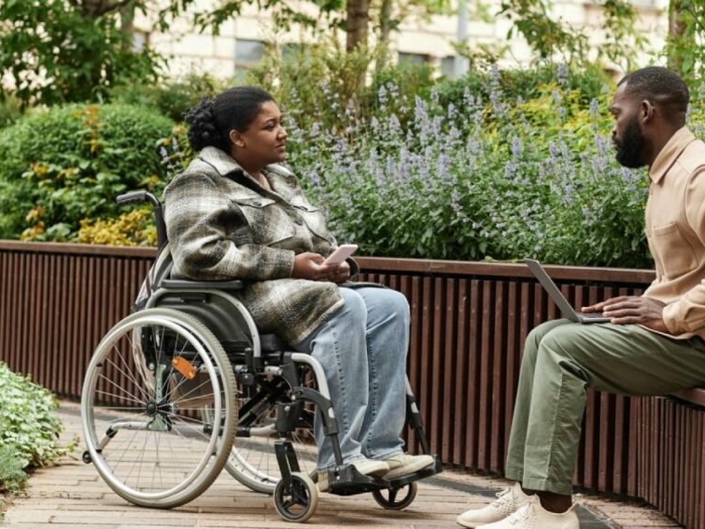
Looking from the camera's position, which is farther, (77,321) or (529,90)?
(529,90)

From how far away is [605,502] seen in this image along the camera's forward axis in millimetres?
5795

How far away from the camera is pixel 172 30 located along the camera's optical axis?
103 feet

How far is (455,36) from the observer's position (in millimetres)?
35290

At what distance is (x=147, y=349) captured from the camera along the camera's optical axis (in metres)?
5.50

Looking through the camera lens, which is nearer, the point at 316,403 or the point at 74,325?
the point at 316,403

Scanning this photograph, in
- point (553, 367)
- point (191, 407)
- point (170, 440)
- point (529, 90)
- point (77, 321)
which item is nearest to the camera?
point (553, 367)

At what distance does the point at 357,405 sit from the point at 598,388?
868mm

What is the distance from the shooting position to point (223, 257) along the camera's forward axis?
17.2 feet

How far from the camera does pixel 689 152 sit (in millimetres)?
4720

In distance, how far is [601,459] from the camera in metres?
5.84

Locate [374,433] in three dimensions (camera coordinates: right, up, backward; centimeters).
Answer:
(8, -59, -518)

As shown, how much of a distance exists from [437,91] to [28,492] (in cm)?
622

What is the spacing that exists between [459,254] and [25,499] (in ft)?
8.45

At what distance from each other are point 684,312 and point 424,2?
2029cm

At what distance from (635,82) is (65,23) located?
897 cm

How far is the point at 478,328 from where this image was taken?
6425 mm

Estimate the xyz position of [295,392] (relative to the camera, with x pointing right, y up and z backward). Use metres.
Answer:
(-0.20, -0.44, -5.13)

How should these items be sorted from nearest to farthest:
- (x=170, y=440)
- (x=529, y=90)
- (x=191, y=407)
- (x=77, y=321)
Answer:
(x=191, y=407)
(x=170, y=440)
(x=77, y=321)
(x=529, y=90)

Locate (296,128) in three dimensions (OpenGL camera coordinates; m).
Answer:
(-0.33, 0.81, -8.83)

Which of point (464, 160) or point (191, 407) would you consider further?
point (464, 160)

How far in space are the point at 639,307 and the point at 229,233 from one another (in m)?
1.55

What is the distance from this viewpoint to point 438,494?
5.93 m
